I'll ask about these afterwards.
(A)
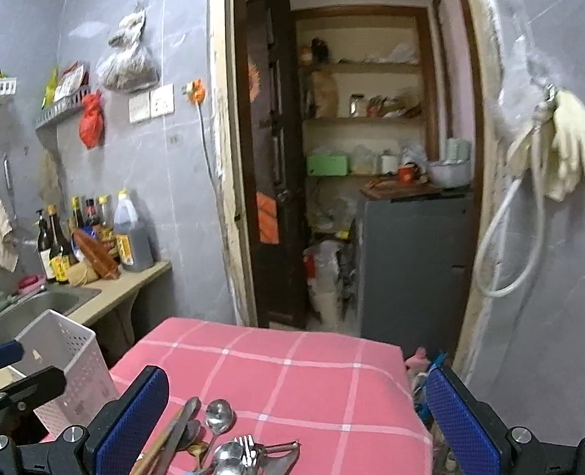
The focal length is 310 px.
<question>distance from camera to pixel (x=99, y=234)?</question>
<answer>Approx. 899 mm</answer>
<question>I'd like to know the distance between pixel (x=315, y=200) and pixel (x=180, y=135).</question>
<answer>Approx. 1401 mm</answer>
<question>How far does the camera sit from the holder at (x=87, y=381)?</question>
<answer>Approx. 271 mm</answer>
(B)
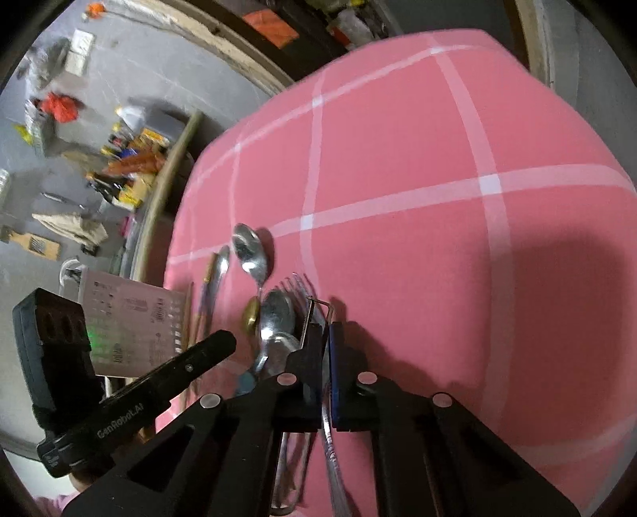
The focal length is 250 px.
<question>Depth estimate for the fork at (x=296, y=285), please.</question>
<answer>Approx. 128 mm</answer>
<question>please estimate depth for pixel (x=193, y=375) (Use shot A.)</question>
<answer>Approx. 408 mm</answer>
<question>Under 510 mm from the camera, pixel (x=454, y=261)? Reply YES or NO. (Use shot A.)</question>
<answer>NO</answer>
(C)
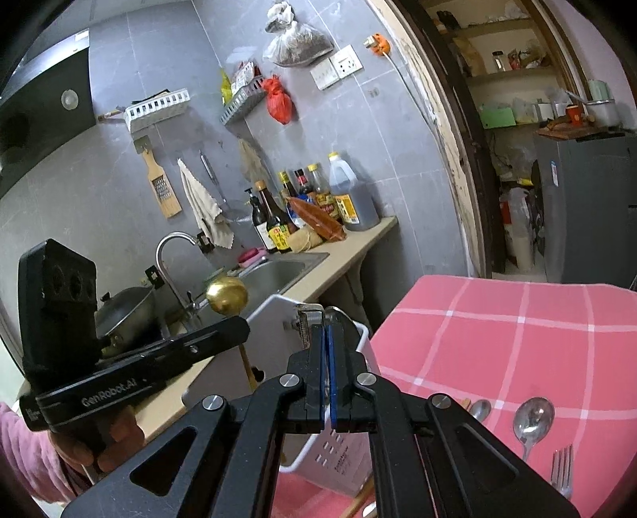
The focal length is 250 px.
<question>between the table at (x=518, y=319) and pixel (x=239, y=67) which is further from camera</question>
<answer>Pixel (x=239, y=67)</answer>
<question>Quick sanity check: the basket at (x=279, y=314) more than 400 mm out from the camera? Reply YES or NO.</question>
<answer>NO</answer>
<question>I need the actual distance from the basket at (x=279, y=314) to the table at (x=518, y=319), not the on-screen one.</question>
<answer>Approx. 271 mm</answer>
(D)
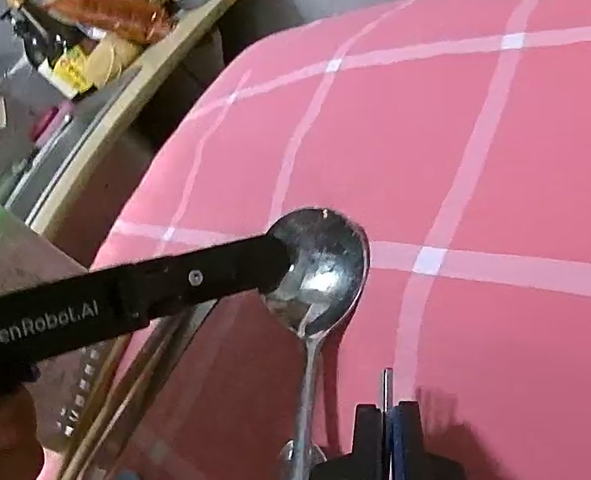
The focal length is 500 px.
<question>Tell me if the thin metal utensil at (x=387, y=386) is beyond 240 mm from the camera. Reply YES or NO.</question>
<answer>NO</answer>
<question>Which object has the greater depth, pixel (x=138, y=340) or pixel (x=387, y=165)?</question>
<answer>Pixel (x=138, y=340)</answer>
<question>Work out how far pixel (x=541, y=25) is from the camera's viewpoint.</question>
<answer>Approx. 172 mm</answer>
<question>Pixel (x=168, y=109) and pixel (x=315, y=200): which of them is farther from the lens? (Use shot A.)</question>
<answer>Pixel (x=315, y=200)</answer>
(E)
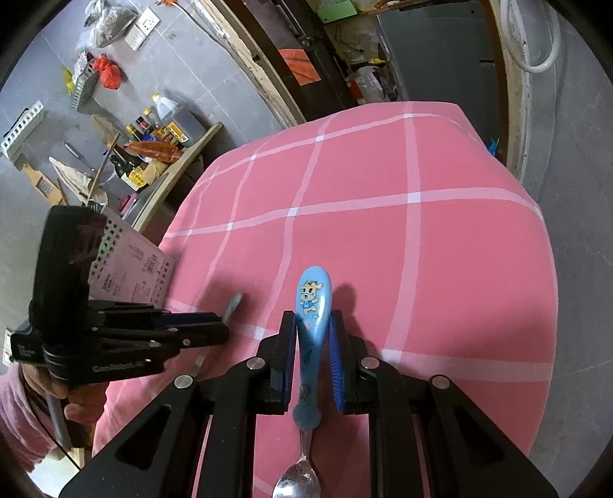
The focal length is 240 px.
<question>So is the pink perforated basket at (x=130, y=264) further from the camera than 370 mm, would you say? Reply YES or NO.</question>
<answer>NO</answer>
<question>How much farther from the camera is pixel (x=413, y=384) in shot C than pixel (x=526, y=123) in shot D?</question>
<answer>93 mm</answer>
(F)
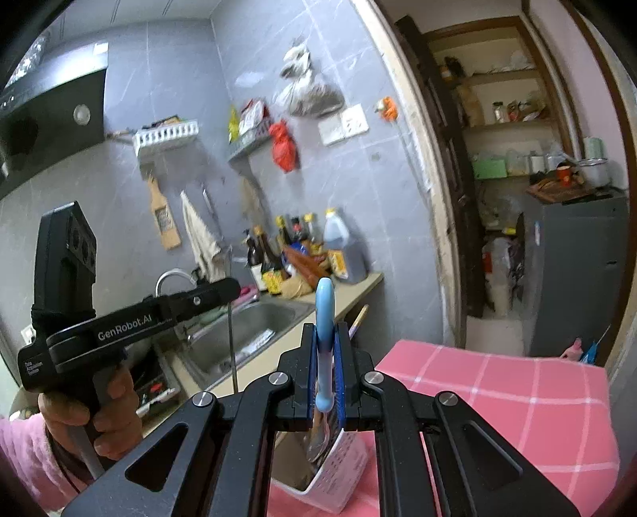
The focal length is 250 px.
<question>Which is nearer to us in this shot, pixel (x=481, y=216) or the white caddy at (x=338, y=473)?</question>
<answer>The white caddy at (x=338, y=473)</answer>
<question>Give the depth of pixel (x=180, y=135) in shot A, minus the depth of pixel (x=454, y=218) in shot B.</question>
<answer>717 mm</answer>
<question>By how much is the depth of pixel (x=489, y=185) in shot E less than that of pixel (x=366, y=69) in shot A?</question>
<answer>1692 mm</answer>
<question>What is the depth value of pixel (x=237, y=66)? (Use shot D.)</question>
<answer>Approx. 397 mm</answer>
